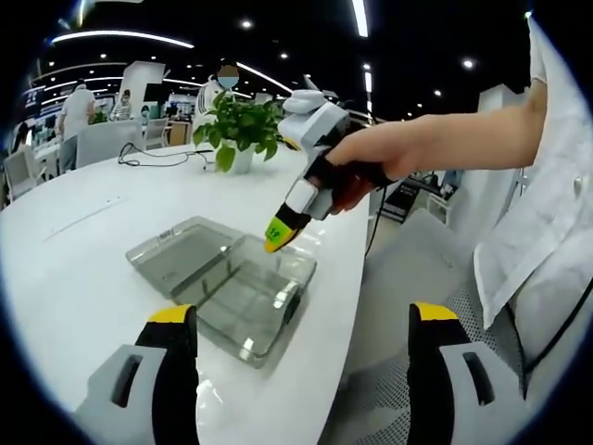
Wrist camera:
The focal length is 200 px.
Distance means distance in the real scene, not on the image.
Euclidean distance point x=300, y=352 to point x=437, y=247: 24 cm
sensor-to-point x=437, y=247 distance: 24 cm
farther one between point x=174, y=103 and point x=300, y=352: point x=174, y=103
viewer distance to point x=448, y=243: 22 cm
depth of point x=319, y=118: 19 cm
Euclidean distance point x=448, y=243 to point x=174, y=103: 569 cm
